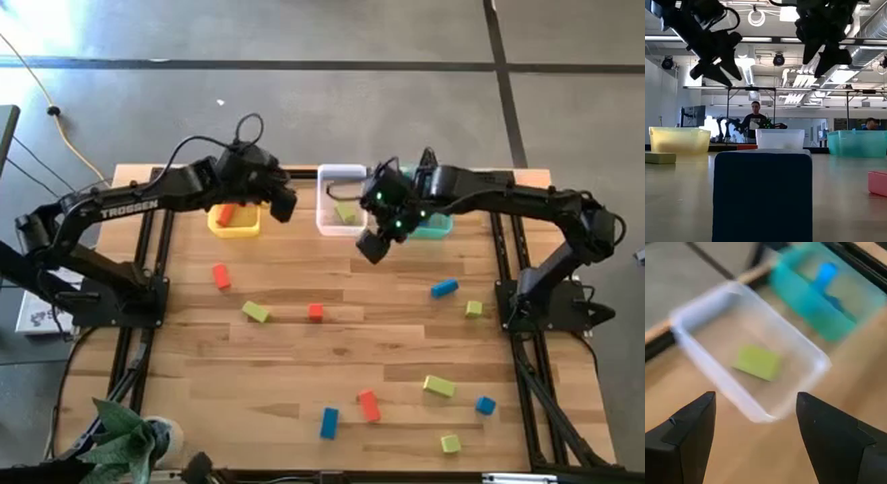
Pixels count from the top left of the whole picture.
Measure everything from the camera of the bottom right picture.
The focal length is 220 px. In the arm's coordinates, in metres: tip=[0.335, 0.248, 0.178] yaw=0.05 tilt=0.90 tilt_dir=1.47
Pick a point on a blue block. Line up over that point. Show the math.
Blue block: at (824, 275)
Spot straight below the gripper: (719, 457)
Gap right in the image: about 0.172 m
Gap up in the image: about 0.309 m
Image right, in the arm's axes = (cos(yaw), sin(yaw)) = (cos(0.05), sin(0.05)) = (0.999, 0.050)
Image up, in the arm's axes = (-sin(yaw), cos(yaw)) = (-0.050, 0.999)
Move = gap right * image right + gap up * image up = 0.172 * (0.999, 0.050) + 0.309 * (-0.050, 0.999) = (0.156, 0.317) m
Goal = tip + move = (0.335, 0.248) + (0.156, 0.317) = (0.491, 0.565) m
Distance to move = sqrt(0.156^2 + 0.317^2) = 0.353 m
Lined up already (within 0.02 m)? 0.353 >= 0.02, so no
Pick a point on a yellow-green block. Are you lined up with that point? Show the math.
Yellow-green block: at (757, 363)
Spot straight below the gripper: (719, 457)
Gap right in the image: about 0.045 m
Gap up in the image: about 0.125 m
Image right, in the arm's axes = (cos(yaw), sin(yaw)) = (cos(0.05), sin(0.05)) = (0.999, 0.050)
Image up, in the arm's axes = (-sin(yaw), cos(yaw)) = (-0.050, 0.999)
Move = gap right * image right + gap up * image up = 0.045 * (0.999, 0.050) + 0.125 * (-0.050, 0.999) = (0.039, 0.127) m
Goal = tip + move = (0.335, 0.248) + (0.039, 0.127) = (0.374, 0.375) m
Distance to move = sqrt(0.039^2 + 0.127^2) = 0.133 m
Lined up (within 0.02 m)? 0.133 >= 0.02, so no
